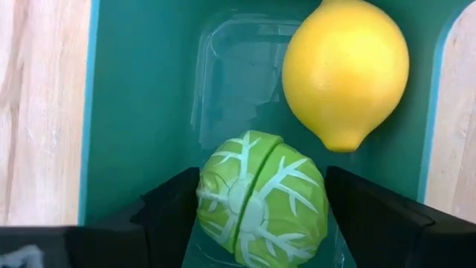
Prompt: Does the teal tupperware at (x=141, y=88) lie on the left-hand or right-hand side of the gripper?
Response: Left

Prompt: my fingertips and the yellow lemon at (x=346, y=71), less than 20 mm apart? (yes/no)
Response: No

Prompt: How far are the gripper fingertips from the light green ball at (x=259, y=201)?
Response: 0.030 m

